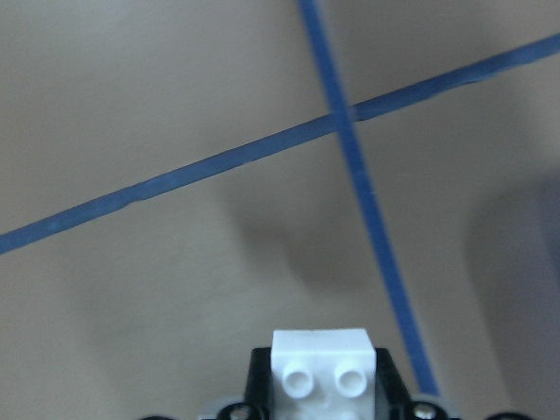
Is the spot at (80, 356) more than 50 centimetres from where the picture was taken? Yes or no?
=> no
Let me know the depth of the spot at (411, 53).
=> 23.7 centimetres
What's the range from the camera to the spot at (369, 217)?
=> 23.7 centimetres
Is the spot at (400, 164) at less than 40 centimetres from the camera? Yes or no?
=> yes
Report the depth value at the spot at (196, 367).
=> 24.0 centimetres
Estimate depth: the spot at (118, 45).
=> 24.0 centimetres
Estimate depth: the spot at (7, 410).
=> 24.3 centimetres
